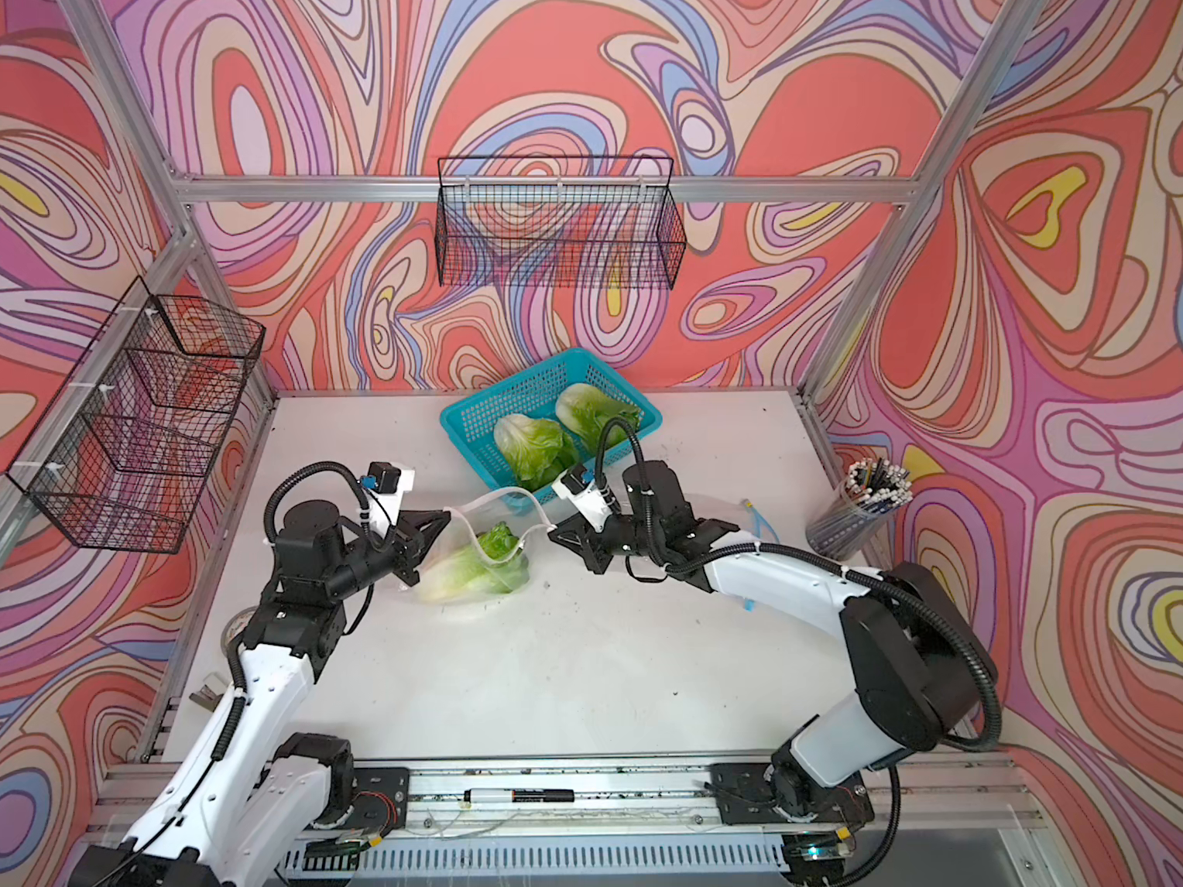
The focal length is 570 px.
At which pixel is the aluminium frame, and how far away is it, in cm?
(192, 234), 93.7 cm
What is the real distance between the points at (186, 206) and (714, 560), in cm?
94.8
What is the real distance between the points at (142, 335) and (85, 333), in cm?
7.5
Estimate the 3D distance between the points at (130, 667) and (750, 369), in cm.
125.0
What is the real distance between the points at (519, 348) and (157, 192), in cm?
67.0
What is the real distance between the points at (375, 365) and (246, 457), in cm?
32.6
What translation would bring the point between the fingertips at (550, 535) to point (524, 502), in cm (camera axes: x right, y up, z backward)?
-4.0, 4.9, -0.7
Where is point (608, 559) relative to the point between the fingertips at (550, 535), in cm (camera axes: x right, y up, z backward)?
7.6, -2.4, 6.6
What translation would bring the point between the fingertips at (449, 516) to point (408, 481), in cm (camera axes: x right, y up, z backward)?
-3.8, 5.2, 8.6
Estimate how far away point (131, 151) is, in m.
0.83
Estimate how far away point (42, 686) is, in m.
0.67
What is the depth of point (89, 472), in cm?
70.7
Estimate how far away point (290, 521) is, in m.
0.59
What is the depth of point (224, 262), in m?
1.02
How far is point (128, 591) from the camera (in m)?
0.83
